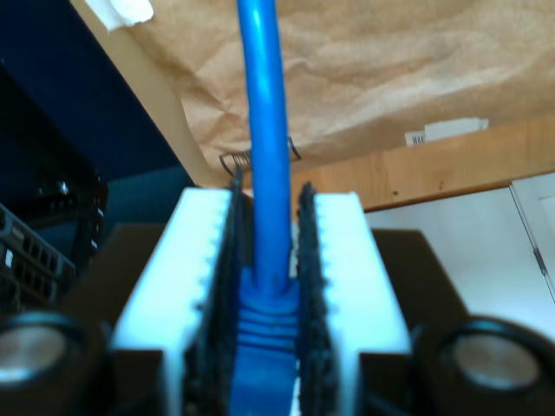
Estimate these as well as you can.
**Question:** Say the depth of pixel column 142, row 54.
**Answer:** 0.464 m

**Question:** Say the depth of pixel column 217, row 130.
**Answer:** 0.510 m

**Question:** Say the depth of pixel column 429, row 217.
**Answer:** 2.071 m

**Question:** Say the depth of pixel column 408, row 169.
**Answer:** 0.709 m

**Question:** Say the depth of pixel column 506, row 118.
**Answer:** 0.506 m

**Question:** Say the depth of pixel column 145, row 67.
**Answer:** 0.477 m

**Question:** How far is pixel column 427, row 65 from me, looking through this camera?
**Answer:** 0.463 m

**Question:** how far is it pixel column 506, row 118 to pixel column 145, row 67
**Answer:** 0.340 m

